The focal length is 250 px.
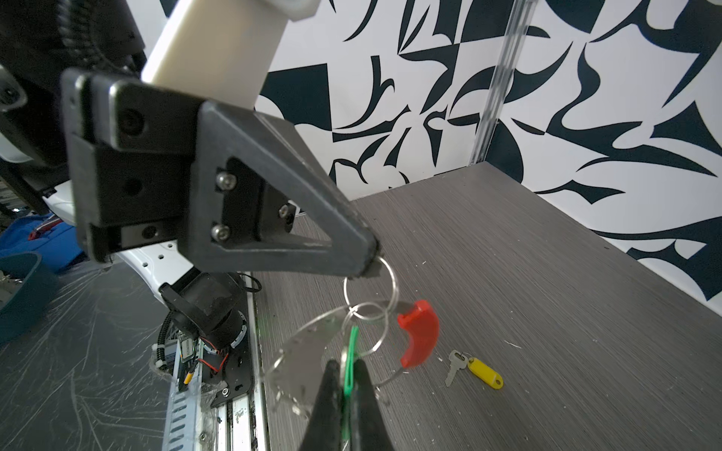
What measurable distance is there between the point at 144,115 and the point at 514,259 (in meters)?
0.595

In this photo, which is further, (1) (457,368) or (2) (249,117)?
(1) (457,368)

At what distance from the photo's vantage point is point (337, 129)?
624 millimetres

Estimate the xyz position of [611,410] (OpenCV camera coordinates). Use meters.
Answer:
(0.347, 0.221, 0.327)

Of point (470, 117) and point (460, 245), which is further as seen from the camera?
point (470, 117)

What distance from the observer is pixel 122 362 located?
0.402m

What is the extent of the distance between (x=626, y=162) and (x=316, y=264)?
2.297 ft

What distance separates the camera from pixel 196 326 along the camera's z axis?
0.323 meters

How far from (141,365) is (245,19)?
494 mm

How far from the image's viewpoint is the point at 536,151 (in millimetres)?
650

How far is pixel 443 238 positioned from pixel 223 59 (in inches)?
20.84

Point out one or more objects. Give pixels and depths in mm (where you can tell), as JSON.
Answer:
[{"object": "yellow key tag", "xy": [484, 373], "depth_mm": 361}, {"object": "green key tag", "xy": [351, 347]}, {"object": "keyring", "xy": [371, 328]}, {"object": "table", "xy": [547, 273], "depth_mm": 479}]

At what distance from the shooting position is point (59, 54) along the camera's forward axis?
11.8 centimetres

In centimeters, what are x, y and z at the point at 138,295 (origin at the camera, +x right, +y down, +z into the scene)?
(-39.9, 12.3, 49.1)

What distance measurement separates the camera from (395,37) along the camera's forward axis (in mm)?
544

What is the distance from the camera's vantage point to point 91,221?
0.295 ft

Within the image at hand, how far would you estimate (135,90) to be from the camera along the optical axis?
0.078 m
